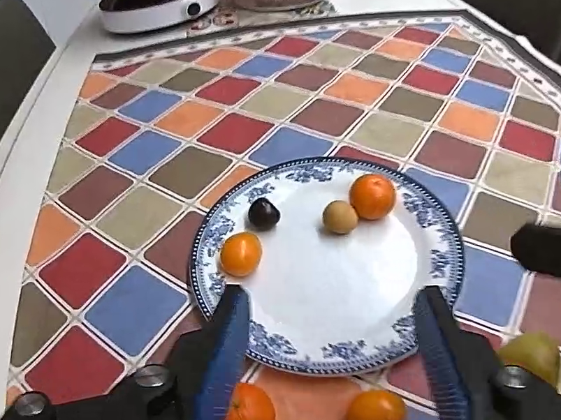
**Question:** the depth at the blue-and-white plate? Tell me briefly.
**Answer:** I'd say 310 mm.

**Question:** Depth reading at the yellow-green fruit located at column 532, row 351? Tell me briefly.
**Answer:** Close to 230 mm.

**Question:** Can you estimate how wide the blue-and-white plate actually is? Tell me briefly.
**Answer:** 212 mm, roughly.

**Question:** Q: distance between the blue-and-white plate located at column 330, row 300 and the yellow-green fruit located at column 532, row 351? Tell me briefly.
**Answer:** Just about 149 mm.

